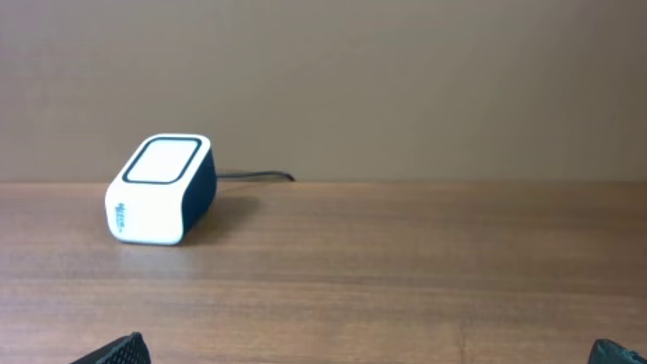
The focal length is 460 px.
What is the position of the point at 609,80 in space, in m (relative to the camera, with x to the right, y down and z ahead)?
(0.361, -0.128, 0.541)

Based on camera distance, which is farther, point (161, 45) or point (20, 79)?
point (20, 79)

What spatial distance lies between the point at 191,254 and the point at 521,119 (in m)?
0.437

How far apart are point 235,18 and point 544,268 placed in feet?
1.493

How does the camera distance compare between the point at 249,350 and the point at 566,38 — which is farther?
the point at 566,38

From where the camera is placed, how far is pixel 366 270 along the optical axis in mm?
442

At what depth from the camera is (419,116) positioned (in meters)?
0.593

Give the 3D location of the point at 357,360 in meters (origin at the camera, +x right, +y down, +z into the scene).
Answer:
(0.026, 0.134, 0.335)

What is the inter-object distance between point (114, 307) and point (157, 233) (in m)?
0.103

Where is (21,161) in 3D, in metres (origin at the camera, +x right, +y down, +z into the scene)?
(-0.433, -0.029, 0.698)

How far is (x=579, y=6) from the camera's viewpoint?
20.18 inches

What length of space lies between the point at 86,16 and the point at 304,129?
0.303 metres

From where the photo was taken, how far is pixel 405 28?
551 millimetres

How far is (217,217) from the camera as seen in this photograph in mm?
563

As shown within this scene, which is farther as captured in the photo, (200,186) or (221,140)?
(221,140)

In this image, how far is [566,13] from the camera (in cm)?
51.7

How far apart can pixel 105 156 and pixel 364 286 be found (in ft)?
1.485

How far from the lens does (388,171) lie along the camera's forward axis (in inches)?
24.81

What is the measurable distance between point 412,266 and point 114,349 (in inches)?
14.96

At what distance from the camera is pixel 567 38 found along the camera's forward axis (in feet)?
1.734

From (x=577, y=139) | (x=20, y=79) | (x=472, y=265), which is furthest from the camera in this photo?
(x=20, y=79)

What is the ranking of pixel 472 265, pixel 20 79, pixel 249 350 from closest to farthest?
pixel 249 350 → pixel 472 265 → pixel 20 79

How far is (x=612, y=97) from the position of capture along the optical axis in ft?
1.797
